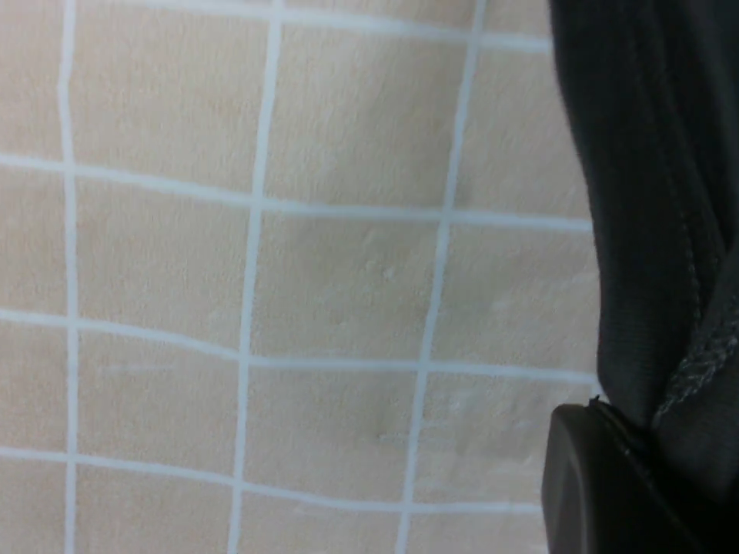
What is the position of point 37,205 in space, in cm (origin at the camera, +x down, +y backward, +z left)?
(-1.8, -17.6, 8.5)

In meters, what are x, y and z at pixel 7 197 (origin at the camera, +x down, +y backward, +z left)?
(-0.020, -0.176, 0.092)

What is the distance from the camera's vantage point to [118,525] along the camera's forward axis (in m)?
0.20

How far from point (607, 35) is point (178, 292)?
121 millimetres

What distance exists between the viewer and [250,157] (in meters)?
0.17

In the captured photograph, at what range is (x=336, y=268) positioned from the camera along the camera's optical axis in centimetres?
18.2

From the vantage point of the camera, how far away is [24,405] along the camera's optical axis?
0.632 feet

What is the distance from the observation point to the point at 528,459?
0.650ft

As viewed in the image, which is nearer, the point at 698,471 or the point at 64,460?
the point at 698,471

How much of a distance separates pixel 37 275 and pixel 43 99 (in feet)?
0.15

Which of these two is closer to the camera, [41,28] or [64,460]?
[41,28]

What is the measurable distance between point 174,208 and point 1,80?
0.165ft

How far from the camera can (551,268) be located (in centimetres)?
18.2

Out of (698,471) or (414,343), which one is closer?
(698,471)

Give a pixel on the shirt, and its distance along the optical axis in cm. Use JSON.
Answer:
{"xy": [696, 230], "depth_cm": 15.1}

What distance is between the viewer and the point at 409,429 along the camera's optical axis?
0.641 ft

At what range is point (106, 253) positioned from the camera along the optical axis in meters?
0.18

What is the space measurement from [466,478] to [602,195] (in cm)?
9.0
